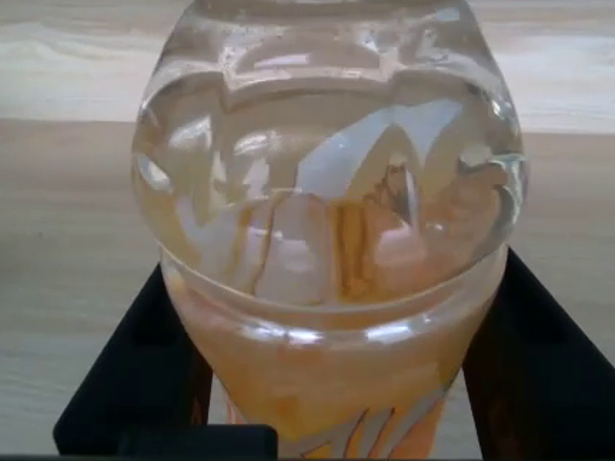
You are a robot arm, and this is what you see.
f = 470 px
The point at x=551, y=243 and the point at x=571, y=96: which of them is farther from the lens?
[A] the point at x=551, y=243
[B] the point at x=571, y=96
[B]
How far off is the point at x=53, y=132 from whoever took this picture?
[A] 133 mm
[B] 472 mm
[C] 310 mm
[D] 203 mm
[B]
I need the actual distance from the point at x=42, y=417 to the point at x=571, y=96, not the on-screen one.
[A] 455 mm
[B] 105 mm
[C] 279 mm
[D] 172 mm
[A]
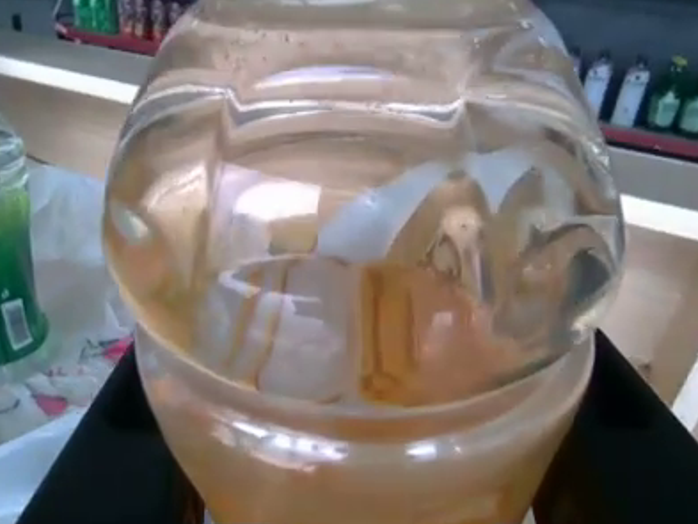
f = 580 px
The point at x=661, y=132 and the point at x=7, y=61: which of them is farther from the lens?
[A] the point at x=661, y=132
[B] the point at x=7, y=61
[A]
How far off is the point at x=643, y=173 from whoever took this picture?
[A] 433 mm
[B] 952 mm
[A]
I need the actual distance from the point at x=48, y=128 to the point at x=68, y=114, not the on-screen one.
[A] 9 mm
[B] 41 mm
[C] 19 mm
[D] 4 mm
[B]
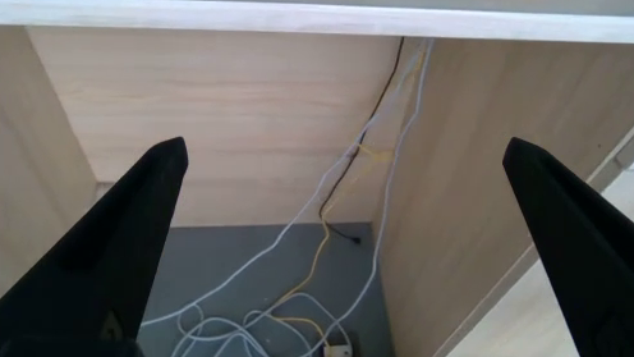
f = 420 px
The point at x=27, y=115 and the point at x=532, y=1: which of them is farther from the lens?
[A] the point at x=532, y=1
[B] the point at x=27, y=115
[B]
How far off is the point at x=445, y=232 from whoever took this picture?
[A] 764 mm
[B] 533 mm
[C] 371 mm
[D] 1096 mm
[A]
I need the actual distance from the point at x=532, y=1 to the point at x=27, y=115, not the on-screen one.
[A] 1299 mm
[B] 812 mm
[B]
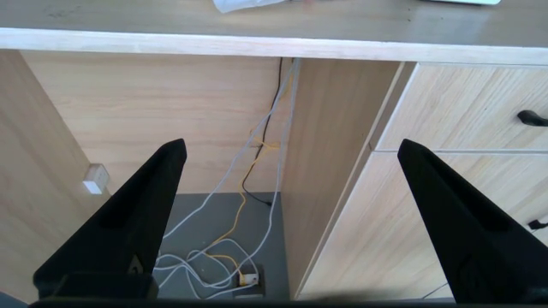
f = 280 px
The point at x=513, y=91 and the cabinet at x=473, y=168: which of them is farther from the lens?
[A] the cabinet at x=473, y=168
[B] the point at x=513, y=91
[A]
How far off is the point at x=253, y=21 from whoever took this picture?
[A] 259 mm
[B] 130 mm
[A]
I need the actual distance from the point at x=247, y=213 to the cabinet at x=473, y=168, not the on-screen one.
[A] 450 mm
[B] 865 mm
[B]
